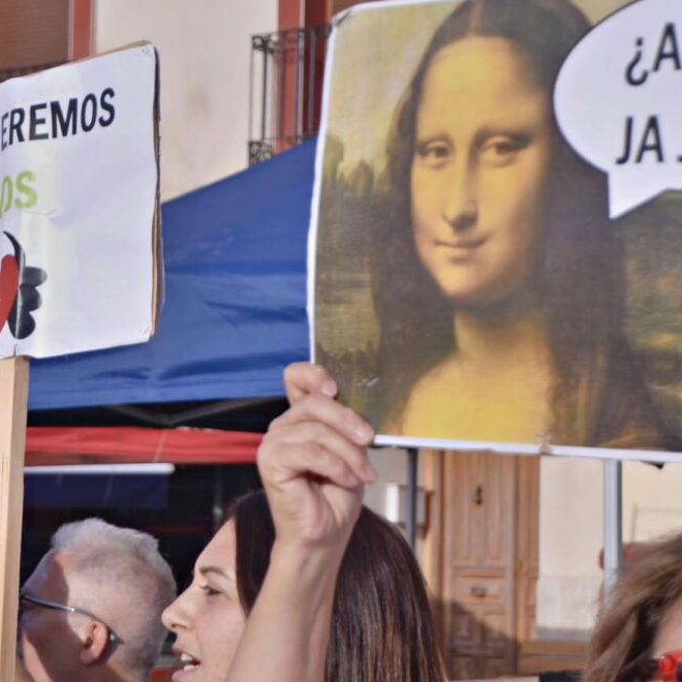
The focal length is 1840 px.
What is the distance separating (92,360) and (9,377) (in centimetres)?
266

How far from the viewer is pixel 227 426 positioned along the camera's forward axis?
250 inches

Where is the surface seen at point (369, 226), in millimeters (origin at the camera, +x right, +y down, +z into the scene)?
(34, -137, 2205)

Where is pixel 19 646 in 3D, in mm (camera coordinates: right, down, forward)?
(-684, 649, 3891)

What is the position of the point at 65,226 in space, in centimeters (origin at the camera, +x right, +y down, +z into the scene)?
(-42, -18, 282)

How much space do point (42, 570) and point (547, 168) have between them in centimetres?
213

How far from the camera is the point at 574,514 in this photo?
995cm

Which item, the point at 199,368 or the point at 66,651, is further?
the point at 199,368

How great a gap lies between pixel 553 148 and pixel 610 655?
0.58 meters

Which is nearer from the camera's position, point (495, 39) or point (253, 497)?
point (495, 39)

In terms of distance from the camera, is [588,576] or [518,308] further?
[588,576]

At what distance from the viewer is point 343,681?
252 cm

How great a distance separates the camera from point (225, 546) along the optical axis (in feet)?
8.90

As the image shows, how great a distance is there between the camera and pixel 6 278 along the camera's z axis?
2893 millimetres

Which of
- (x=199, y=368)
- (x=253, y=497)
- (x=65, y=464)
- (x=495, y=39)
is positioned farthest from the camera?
(x=65, y=464)

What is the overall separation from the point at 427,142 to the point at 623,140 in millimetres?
241

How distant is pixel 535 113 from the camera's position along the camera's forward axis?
7.03ft

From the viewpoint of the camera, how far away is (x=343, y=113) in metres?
2.28

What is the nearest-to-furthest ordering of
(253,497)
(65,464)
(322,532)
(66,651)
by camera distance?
(322,532) → (253,497) → (66,651) → (65,464)

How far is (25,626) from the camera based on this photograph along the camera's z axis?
3.85 meters

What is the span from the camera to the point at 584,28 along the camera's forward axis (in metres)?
2.13

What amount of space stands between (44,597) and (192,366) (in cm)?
145

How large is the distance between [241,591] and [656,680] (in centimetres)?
85
